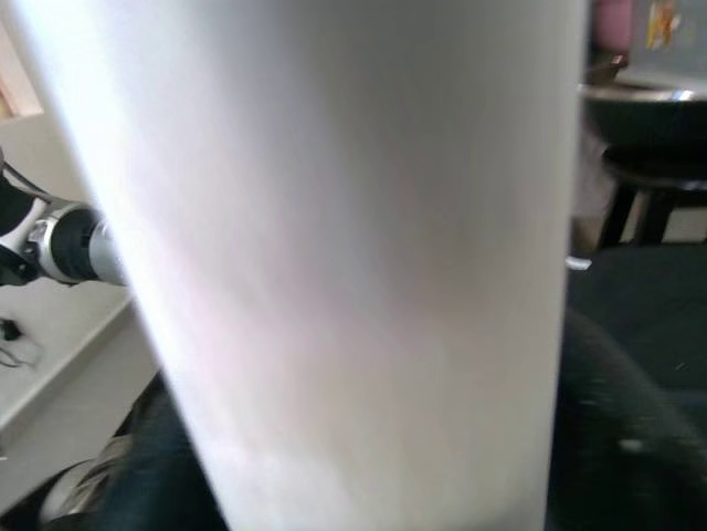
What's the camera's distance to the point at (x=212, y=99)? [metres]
Approximately 0.048 m.

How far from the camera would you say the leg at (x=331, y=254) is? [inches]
Approximately 2.0 in.

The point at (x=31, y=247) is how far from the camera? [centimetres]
Approximately 32.3 cm.

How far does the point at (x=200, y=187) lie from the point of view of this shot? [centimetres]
Approximately 5.2 cm.

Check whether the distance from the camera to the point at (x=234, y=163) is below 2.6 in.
Yes.

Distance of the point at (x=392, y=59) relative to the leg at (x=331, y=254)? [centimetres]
Approximately 2.1 cm.

